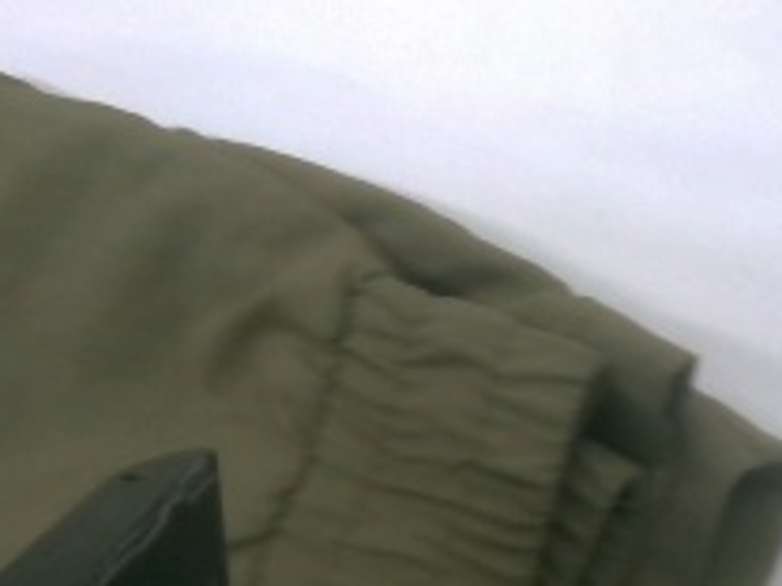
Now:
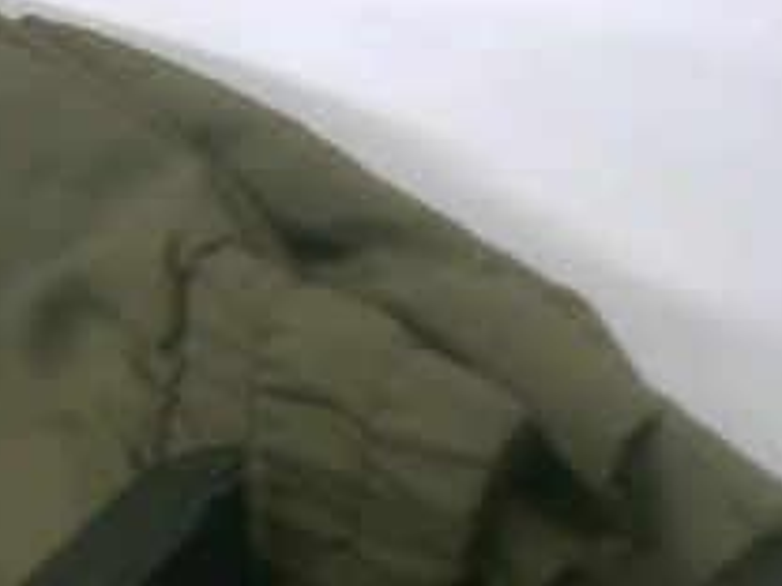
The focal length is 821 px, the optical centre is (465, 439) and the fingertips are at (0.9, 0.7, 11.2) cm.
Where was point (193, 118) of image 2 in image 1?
[348, 204]
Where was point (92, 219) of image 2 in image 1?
[280, 263]
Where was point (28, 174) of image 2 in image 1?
[232, 236]
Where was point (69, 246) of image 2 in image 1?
[261, 282]
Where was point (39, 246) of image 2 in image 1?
[235, 285]
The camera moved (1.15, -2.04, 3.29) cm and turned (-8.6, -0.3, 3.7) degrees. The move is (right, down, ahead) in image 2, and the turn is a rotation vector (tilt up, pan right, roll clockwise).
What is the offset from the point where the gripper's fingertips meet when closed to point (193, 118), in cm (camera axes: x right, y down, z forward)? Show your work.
Same point in image 1: (348, 204)
Lens distortion: small
Corrected for the turn = (348, 204) rotated by (8.6, 0.3, -3.7) degrees = (326, 73)
Shift in x = 326 - 193 = 133 px
Pixels from centre = 326 - 465 = -139 px
Depth = (focal length * move right - pixels from centre * move ahead) / shift = (821 * 1.15 - (-139) * 3.29) / 133 = (944.15 - (-457.31)) / 133 = 1401.46 / 133 = 10.5 cm
Right of the camera = (x - centre x) * depth / focal length = (193 - 465) * 10.5 / 821 = -3.5 cm
Down from the camera = (y - centre y) * depth / focal length = (118 - 439) * 10.5 / 821 = -4.1 cm
From the fingertips = (right, down, depth) - fingertips = (-3.5, -4.1, 10.5) - (0.9, 0.7, 11.2) = (-4.4, -4.8, -0.7) cm
Between the fingers? no
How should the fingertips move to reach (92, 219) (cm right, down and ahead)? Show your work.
Same point in image 1: (280, 263)
Lens distortion: small
Corrected for the turn = (280, 263) rotated by (8.6, 0.3, -3.7) degrees = (261, 142)
Shift in x = 261 - 92 = 169 px
Pixels from centre = 261 - 465 = -204 px
Depth = (focal length * move right - pixels from centre * move ahead) / shift = (821 * 1.15 - (-204) * 3.29) / 169 = (944.15 - (-671.16)) / 169 = 1615.31 / 169 = 9.6 cm
Right of the camera = (x - centre x) * depth / focal length = (92 - 465) * 9.6 / 821 = -4.4 cm
Down from the camera = (y - centre y) * depth / focal length = (219 - 439) * 9.6 / 821 = -2.6 cm
From the fingertips = (right, down, depth) - fingertips = (-4.4, -2.6, 9.6) - (0.9, 0.7, 11.2) = (-5.3, -3.3, -1.6) cm
Between the fingers? no
